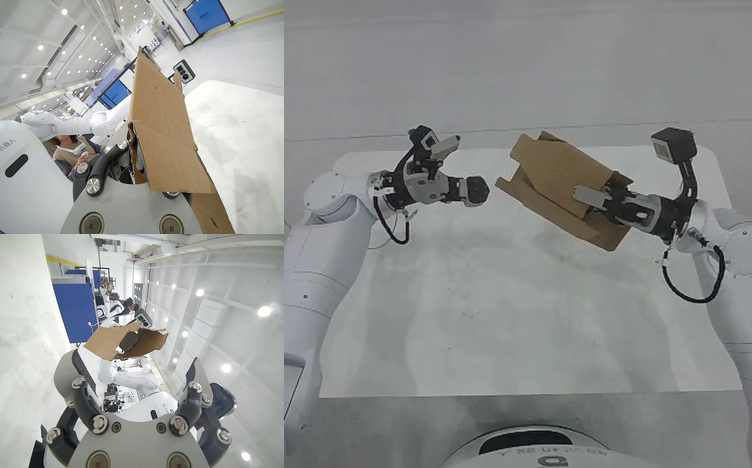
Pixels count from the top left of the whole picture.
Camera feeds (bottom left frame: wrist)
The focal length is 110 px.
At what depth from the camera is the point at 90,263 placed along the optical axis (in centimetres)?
185.4

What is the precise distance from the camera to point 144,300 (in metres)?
7.106

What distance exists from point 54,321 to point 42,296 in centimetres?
12.0

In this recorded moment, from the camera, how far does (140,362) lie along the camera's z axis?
693.4cm

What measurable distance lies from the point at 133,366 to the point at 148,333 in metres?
6.695

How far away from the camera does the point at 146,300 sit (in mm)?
7136

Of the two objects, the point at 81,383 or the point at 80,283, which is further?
the point at 80,283

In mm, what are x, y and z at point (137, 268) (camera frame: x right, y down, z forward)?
(-79, -5113, 6125)

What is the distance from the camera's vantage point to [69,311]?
3.362 feet

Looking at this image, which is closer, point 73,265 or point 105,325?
point 105,325

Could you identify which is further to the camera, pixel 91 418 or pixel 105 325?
pixel 105 325

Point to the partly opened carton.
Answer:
(106, 342)

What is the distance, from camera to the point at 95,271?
2.424 m

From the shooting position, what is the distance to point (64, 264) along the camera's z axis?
224.1 centimetres

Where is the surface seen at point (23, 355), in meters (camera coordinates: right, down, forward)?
(-0.342, 0.004, 0.293)

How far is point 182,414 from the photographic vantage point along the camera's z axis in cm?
6.6

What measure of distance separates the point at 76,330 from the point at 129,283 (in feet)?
21.984

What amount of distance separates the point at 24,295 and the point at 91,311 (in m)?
0.815
